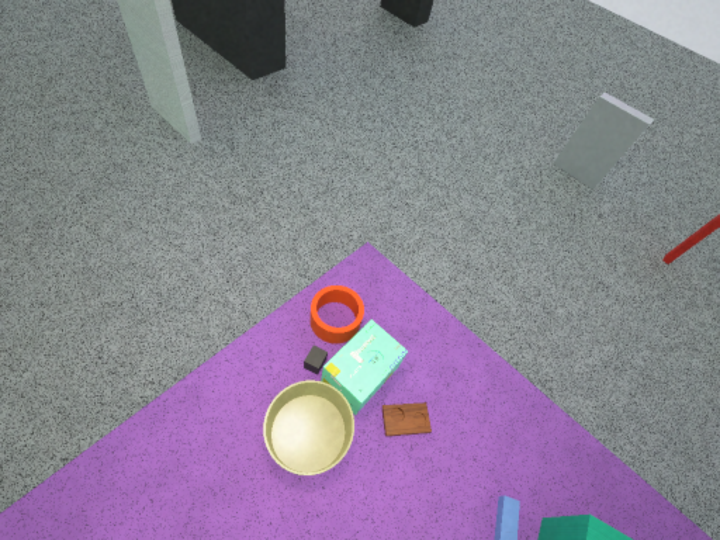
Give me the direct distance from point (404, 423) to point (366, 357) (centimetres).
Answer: 12.7
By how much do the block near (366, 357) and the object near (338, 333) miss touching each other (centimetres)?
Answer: 1.5
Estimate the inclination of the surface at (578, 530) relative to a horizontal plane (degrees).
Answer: 90
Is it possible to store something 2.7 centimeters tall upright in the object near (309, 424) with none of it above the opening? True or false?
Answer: true
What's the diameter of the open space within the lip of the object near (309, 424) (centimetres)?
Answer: 12.8
